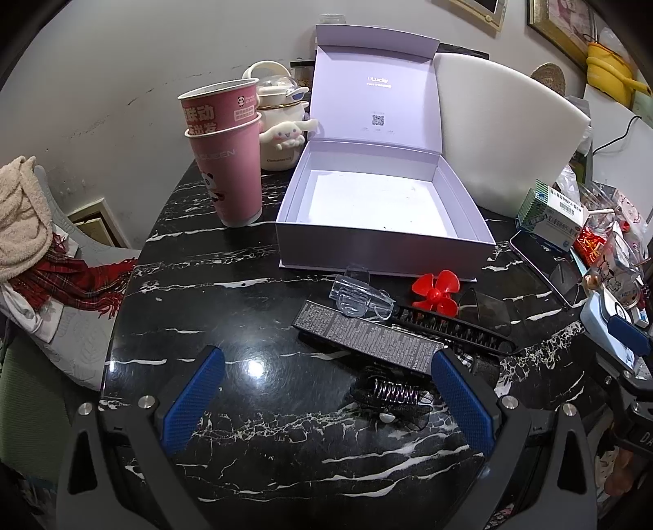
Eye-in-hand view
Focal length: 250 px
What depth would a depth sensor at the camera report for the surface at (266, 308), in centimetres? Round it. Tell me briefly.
Maybe 23 cm.
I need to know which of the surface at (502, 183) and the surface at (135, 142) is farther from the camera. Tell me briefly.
I think the surface at (135, 142).
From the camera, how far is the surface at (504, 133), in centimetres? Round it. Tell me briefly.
26 cm, roughly.
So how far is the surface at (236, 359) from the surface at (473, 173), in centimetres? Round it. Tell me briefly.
Estimated: 42 cm.
